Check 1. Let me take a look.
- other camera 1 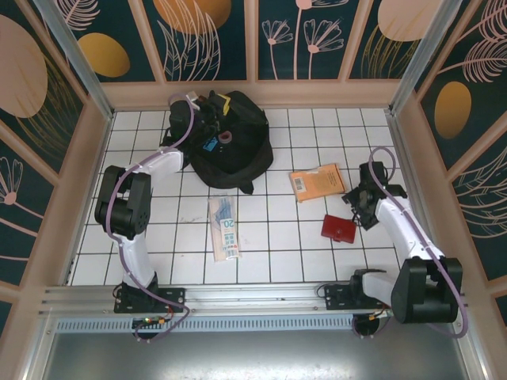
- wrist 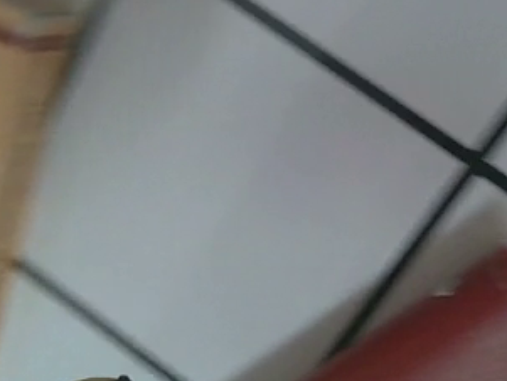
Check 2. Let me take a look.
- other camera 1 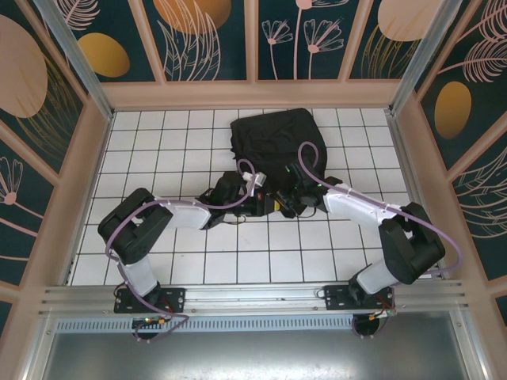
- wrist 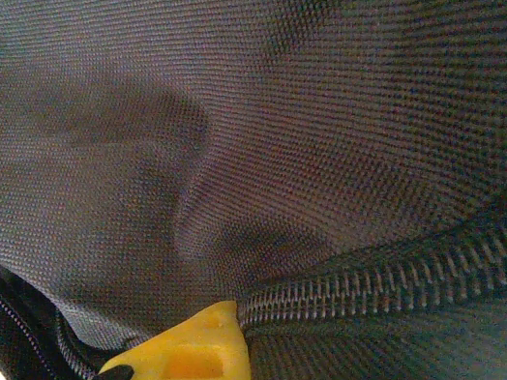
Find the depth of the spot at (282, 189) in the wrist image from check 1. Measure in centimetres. 17
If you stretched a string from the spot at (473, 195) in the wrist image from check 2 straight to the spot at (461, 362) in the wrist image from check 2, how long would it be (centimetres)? 3
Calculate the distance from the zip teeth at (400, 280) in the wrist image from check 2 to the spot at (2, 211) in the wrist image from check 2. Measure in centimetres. 11
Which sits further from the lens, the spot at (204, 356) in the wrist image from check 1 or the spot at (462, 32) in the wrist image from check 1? spot at (204, 356) in the wrist image from check 1
